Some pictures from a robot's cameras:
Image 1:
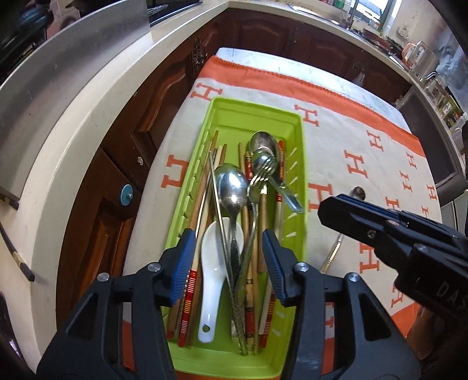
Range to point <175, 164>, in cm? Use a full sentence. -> The distance between the lens and point <175, 164> is 20.6 cm.
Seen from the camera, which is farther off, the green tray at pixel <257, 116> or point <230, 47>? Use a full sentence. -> As for the green tray at pixel <257, 116> and point <230, 47>, the farther away is point <230, 47>.
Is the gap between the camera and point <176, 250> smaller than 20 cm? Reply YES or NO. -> YES
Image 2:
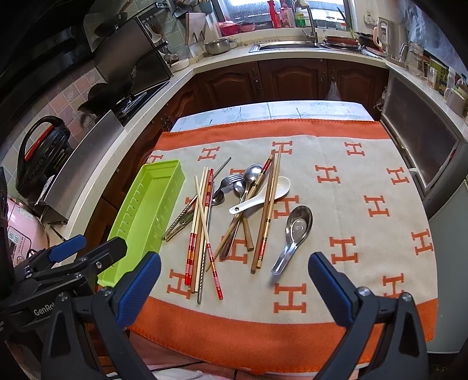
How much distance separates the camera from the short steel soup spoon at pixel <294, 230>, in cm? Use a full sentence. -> Seen from the camera, the short steel soup spoon at pixel <294, 230> lies at a depth of 26.4 cm.
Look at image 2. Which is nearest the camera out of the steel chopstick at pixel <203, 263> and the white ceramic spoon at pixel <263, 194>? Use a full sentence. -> Between the steel chopstick at pixel <203, 263> and the white ceramic spoon at pixel <263, 194>, the one closer to the camera is the steel chopstick.
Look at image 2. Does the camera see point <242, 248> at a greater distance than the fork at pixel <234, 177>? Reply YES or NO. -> NO
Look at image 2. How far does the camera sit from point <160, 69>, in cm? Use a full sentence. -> Point <160, 69> appears at a camera distance of 67.5 cm.
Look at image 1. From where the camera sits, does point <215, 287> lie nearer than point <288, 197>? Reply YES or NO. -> YES
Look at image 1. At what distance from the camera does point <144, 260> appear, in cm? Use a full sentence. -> Relative to the camera, point <144, 260> sits at a depth of 15.9 cm.
